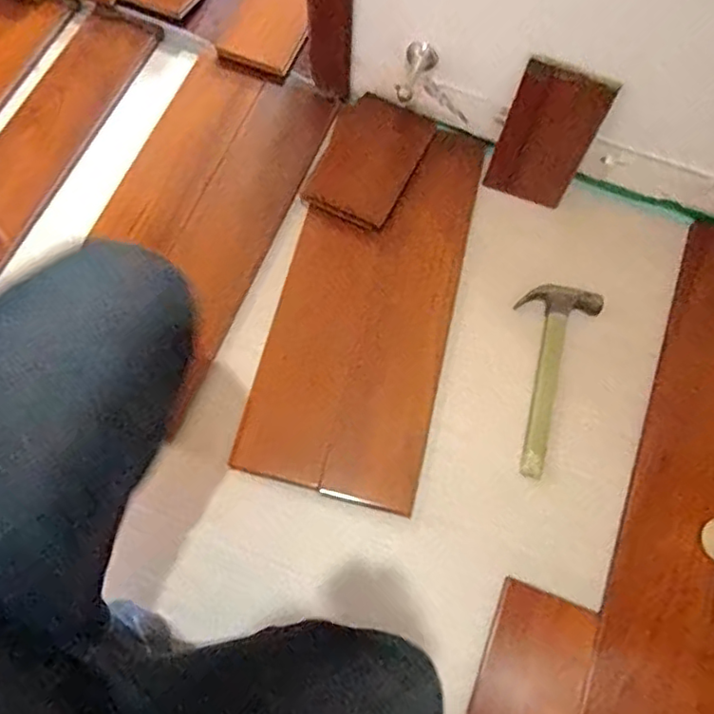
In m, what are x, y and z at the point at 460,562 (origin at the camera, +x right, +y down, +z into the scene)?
(0.138, 0.275, 0.810)

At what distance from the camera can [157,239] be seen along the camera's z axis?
0.937m

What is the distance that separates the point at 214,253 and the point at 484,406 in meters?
0.464

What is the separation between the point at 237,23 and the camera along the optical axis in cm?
108.5

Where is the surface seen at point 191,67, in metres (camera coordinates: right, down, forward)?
(-0.296, -0.517, 1.082)

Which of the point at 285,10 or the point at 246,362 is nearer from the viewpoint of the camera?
the point at 246,362

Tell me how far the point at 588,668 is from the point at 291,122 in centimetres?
91.9

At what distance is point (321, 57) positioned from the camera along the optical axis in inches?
39.69

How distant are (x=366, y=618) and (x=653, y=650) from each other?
367 millimetres

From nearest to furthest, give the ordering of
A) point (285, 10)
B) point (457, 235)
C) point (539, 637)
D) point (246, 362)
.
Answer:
1. point (539, 637)
2. point (246, 362)
3. point (457, 235)
4. point (285, 10)

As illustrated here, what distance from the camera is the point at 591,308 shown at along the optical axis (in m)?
0.933

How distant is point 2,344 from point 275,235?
0.566m

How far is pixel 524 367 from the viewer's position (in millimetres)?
902

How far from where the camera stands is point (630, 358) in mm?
914

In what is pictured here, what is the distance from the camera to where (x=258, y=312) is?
89.5 cm

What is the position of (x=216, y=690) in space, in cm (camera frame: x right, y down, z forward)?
(-12.8, 30.4, 55.1)

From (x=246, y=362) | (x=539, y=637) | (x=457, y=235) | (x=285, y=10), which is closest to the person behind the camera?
(x=539, y=637)

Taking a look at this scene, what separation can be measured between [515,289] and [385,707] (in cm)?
60.9

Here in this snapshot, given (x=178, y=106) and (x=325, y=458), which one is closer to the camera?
(x=325, y=458)

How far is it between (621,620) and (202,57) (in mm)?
1101

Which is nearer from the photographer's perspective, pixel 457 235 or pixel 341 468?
pixel 341 468

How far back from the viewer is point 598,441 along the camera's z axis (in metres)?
0.861

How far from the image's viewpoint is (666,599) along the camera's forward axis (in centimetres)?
78.9
